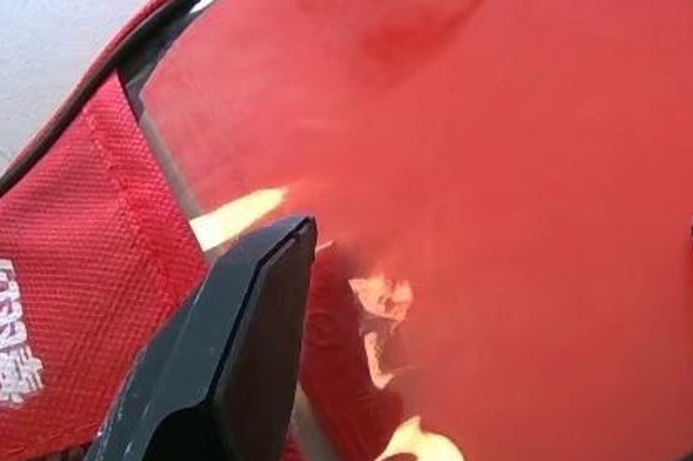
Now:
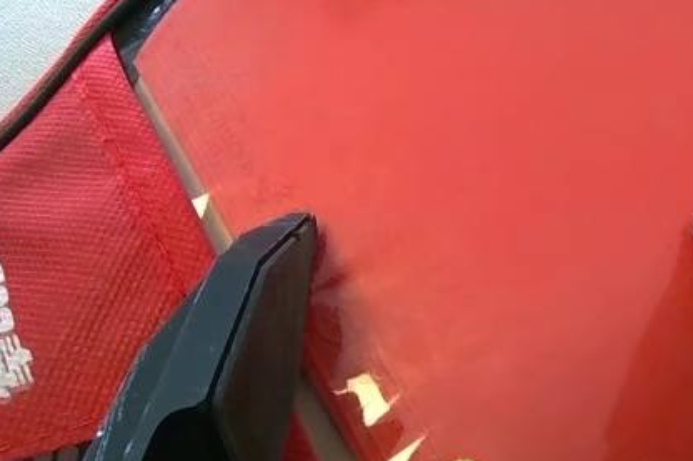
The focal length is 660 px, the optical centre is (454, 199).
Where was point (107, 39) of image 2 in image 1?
[114, 74]
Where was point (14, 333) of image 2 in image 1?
[26, 344]
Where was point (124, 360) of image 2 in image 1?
[124, 367]
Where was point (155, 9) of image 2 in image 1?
[158, 45]
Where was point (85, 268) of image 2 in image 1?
[91, 284]
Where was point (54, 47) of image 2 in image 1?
[67, 82]
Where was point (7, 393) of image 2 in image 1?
[20, 399]
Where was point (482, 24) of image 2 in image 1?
[455, 45]
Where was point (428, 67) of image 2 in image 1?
[404, 88]
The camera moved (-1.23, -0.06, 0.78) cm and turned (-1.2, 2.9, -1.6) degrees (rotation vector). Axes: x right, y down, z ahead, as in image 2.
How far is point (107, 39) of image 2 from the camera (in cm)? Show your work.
Same point in image 1: (114, 74)
Lens distortion: small
Without the rotation = (114, 74) rotated by (1.2, -2.9, 1.6) degrees = (73, 46)
Shift in x = 73 - 107 = -34 px
Pixels from centre = 73 - 454 = -381 px
Depth = (focal length * move right - pixels from centre * move ahead) / shift = (660 * (-1.23) - (-381) * 0.78) / (-34) = (-811.8 - (-297.18)) / (-34) = -514.62 / (-34) = 15.1 cm
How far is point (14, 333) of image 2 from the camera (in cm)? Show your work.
Same point in image 1: (26, 344)
Lens distortion: small
Without the rotation = (26, 344) rotated by (1.2, -2.9, 1.6) degrees = (-25, 322)
Shift in x = -25 - 14 = -39 px
Pixels from centre = -25 - 454 = -479 px
Depth = (focal length * move right - pixels from centre * move ahead) / shift = (660 * (-1.23) - (-479) * 0.78) / (-39) = (-811.8 - (-373.62)) / (-39) = -438.18 / (-39) = 11.2 cm
